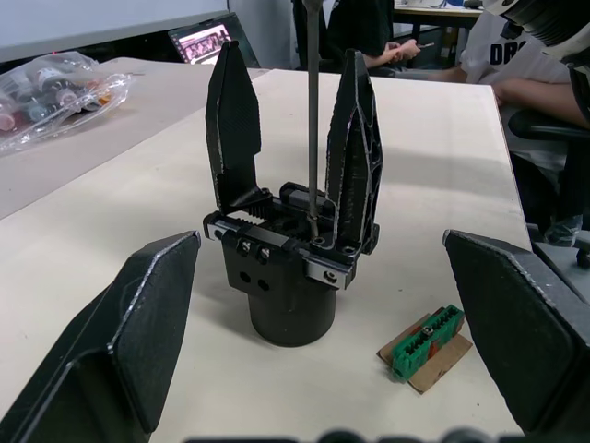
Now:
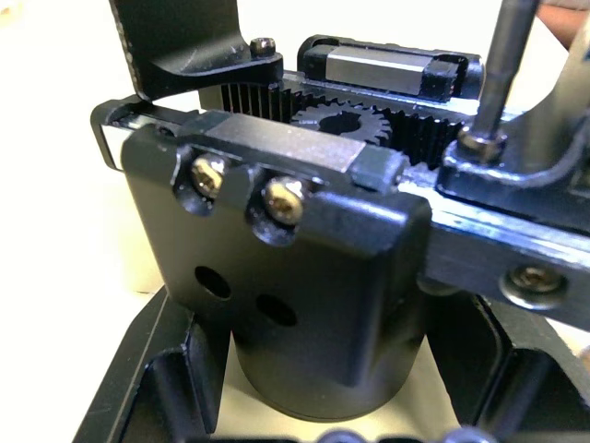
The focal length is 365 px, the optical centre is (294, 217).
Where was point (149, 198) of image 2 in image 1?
[225, 255]
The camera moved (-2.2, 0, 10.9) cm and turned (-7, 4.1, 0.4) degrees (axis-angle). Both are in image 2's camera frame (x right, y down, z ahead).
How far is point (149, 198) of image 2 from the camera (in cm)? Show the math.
Same point in image 1: (225, 255)
Lens distortion: small
With the camera's turn undone = (225, 255) rotated by (7, -4.1, -0.4) degrees = (198, 211)
Shift in x = 198 − 149 = 49 px
Pixels from centre = 198 − 294 = -96 px
Depth = (focal length × move right − pixels from centre × move ahead) / shift = (365 × (-2.2) − (-96) × 10.9) / 49 = (-803 − (-1046.4)) / 49 = 243.4 / 49 = 5.0 cm
